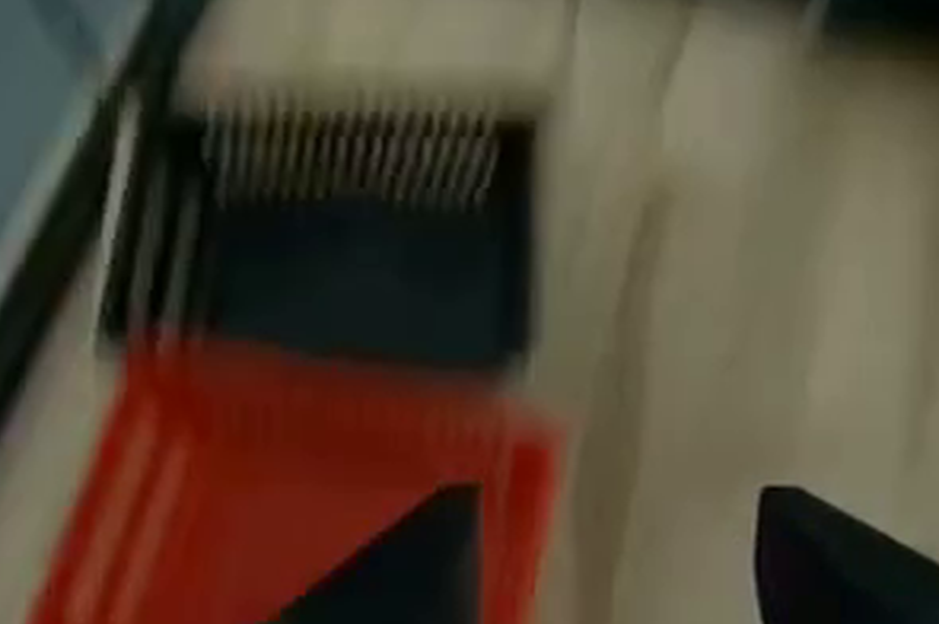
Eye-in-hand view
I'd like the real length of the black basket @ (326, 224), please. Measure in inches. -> Roughly 6.9 inches.
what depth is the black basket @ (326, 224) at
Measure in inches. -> Roughly 17.5 inches.
